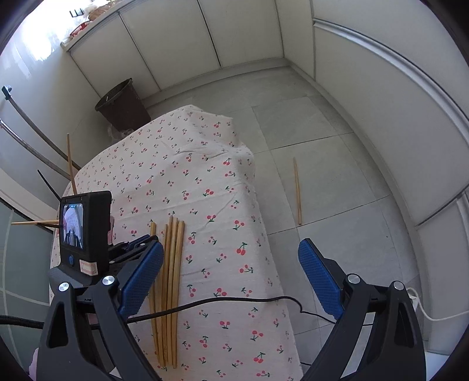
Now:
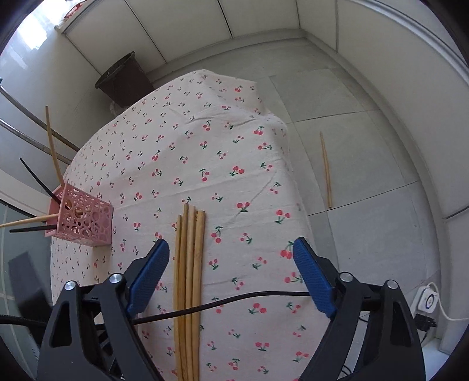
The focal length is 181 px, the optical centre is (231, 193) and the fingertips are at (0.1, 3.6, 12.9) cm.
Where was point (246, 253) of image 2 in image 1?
[212, 251]
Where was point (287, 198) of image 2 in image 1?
[243, 212]
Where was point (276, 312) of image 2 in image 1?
[234, 296]
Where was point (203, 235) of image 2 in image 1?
[182, 239]
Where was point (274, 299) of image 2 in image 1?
[232, 285]
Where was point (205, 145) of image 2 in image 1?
[187, 172]
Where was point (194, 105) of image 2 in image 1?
[180, 139]
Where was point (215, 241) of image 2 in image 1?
[190, 242]
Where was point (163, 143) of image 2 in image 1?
[155, 170]
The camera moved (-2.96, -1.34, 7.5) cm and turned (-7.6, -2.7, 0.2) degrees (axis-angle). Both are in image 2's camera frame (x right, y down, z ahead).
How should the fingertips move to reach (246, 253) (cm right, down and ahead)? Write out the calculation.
Same point in image 1: (212, 251)
Lens distortion: small
Corrected for the turn = (212, 251) rotated by (7.6, 2.7, -0.2) degrees = (221, 225)
Disparity in y = 225 - 253 = -28 px
Pixels from centre = 225 - 193 = 32 px
Depth = (focal length * move down - pixels from centre * move ahead) / disparity = (181 * (-1.34) - 32 * 7.5) / (-28) = (-242.54 - 240) / (-28) = -482.54 / (-28) = 17.2 cm
Right of the camera: about 1.6 cm
Down from the camera: about 5.9 cm
Offset = (right, down, depth) - fingertips = (1.6, 5.9, 17.2) - (0.1, 3.6, 12.9) = (1.5, 2.3, 4.3) cm
Between the fingers? no
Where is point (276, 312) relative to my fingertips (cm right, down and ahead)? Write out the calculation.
Same point in image 1: (234, 296)
Lens distortion: too large to triangulate
Depth: about 14.4 cm
Right of the camera: about 4.4 cm
Down from the camera: about 11.5 cm
Offset = (right, down, depth) - fingertips = (4.4, 11.5, 14.4) - (0.1, 3.6, 12.9) = (4.3, 7.9, 1.5) cm
Between the fingers? no
